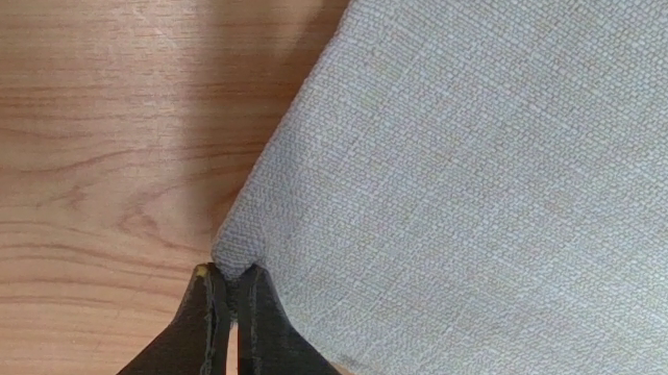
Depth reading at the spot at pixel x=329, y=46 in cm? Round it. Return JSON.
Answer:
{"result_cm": 14}
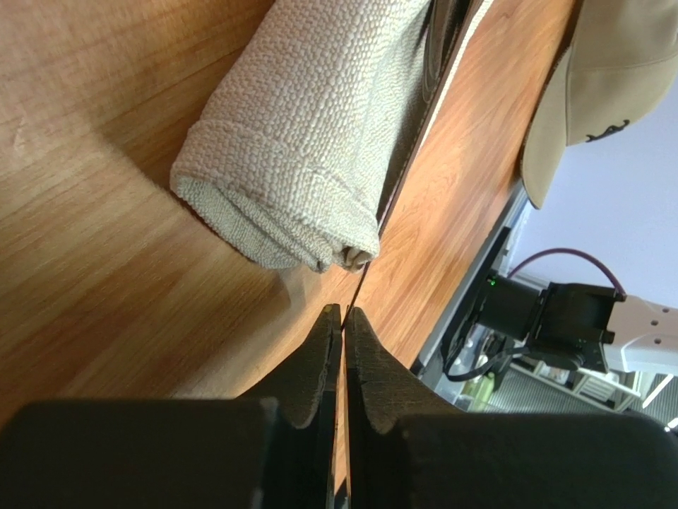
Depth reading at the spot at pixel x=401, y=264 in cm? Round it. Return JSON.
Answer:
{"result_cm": 24}
